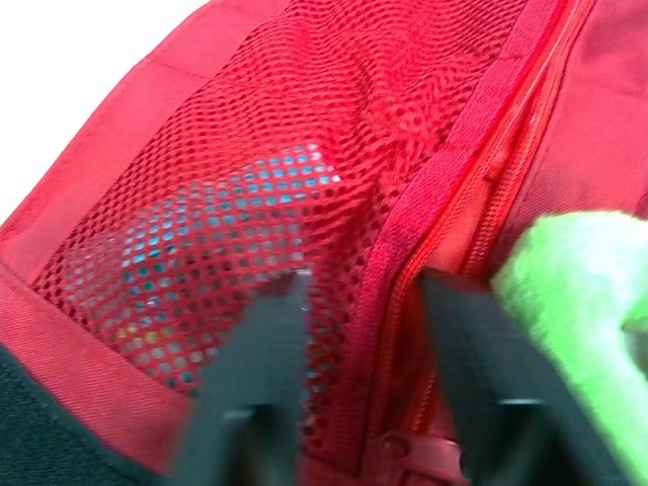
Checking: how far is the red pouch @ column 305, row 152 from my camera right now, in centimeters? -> 11.8 centimeters
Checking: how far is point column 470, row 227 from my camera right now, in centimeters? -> 10.4 centimeters
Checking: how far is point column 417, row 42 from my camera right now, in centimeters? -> 13.5 centimeters
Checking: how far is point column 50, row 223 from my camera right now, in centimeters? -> 12.7 centimeters
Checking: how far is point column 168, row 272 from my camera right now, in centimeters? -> 10.8 centimeters
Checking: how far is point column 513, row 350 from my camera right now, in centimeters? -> 6.5 centimeters
